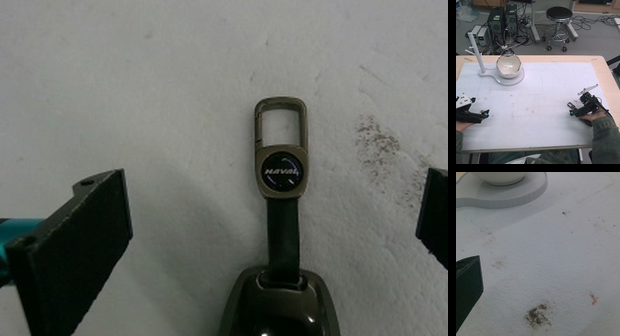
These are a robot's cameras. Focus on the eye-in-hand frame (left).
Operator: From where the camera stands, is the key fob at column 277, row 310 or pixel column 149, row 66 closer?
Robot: key fob at column 277, row 310
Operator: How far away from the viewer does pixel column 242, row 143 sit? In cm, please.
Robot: 12.7
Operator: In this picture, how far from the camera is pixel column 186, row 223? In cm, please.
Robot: 12.2
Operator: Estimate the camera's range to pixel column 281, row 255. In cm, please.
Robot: 10.4
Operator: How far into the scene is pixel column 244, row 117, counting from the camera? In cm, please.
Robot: 12.9
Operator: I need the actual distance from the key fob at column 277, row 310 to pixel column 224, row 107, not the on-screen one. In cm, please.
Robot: 8.2
